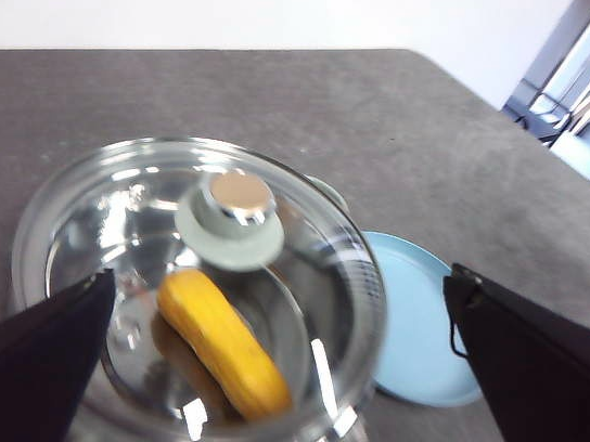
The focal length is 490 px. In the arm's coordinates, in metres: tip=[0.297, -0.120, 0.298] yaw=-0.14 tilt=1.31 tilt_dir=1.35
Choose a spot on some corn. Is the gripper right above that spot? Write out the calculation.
Corn: pixel (223, 339)
Where the gripper would land: below the image
Offset right in the image ≈ 0.014 m
Offset up in the image ≈ 0.125 m
Image right, in the arm's axes = (cos(yaw), sin(yaw)) = (cos(-0.14), sin(-0.14)) = (0.990, -0.140)
Image up, in the arm's axes = (-sin(yaw), cos(yaw)) = (0.140, 0.990)
Move = offset right × image right + offset up × image up = 0.014 × (0.990, -0.140) + 0.125 × (0.140, 0.990) = (0.031, 0.122) m
Goal = tip + move = (0.297, -0.120) + (0.031, 0.122) = (0.328, 0.002) m
Distance to move = √(0.031² + 0.122²) = 0.126 m
Lined up (within 0.02 m)? 0.126 ≥ 0.02, so no
